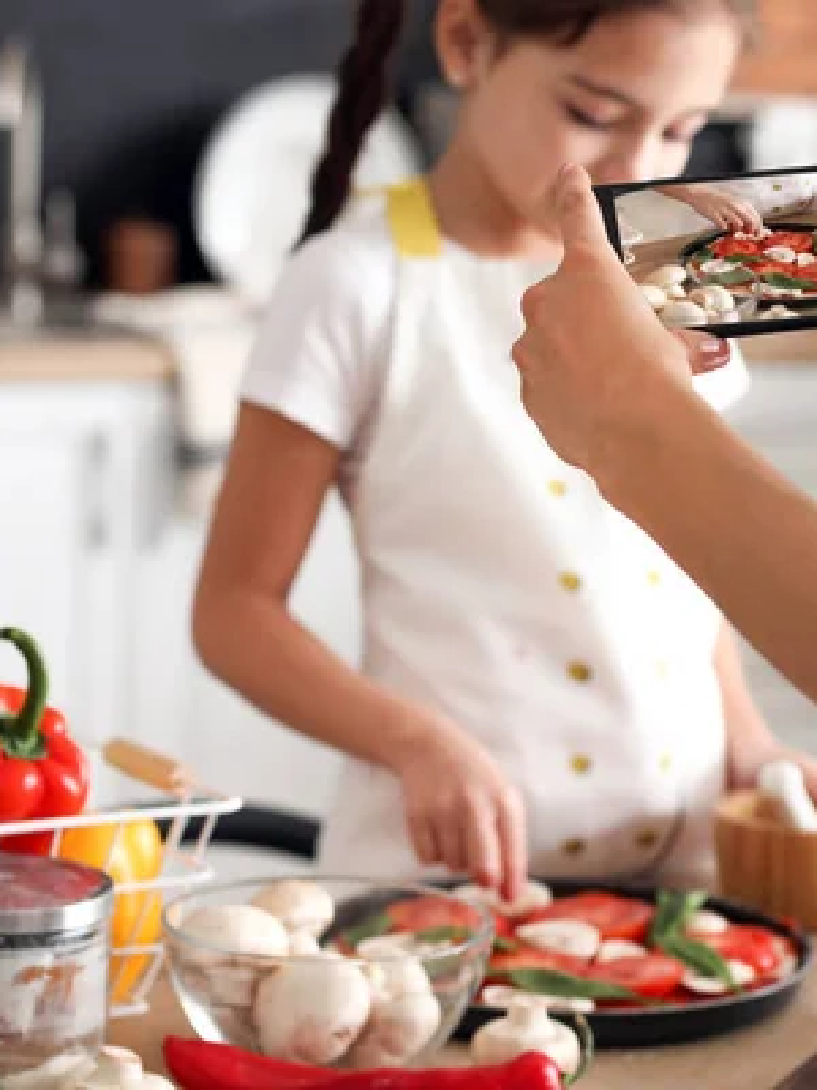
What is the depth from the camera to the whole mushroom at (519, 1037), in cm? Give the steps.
Opposite edges: (470, 1041), (583, 1060)
True size across the line of sight ≈ 6.0 cm
Size in the image = √((583 − 470)² + (1060 − 1041)²) = 115 px
Focal length ≈ 2370 px
Depth = focal length × true size ÷ size in the image = 2370 × 6.0 ÷ 115 = 123.7 cm
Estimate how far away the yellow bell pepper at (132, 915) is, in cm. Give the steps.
Opposite edges: (70, 828), (130, 1003)
True size across the line of sight ≈ 10.7 cm
Size in the image = √((130 − 70)² + (1003 − 828)²) = 185 px
Depth = focal length × true size ÷ size in the image = 2370 × 10.7 ÷ 185 = 137.1 cm
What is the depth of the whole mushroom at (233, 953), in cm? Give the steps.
Opposite edges: (181, 951), (289, 951)
True size across the line of sight ≈ 5.6 cm
Size in the image = 289 − 181 = 108 px
Depth = focal length × true size ÷ size in the image = 2370 × 5.6 ÷ 108 = 122.9 cm
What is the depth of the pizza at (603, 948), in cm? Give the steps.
Opposite edges: (351, 934), (785, 934)
True size across the line of sight ≈ 26.0 cm
Size in the image = 785 − 351 = 434 px
Depth = focal length × true size ÷ size in the image = 2370 × 26.0 ÷ 434 = 142.0 cm
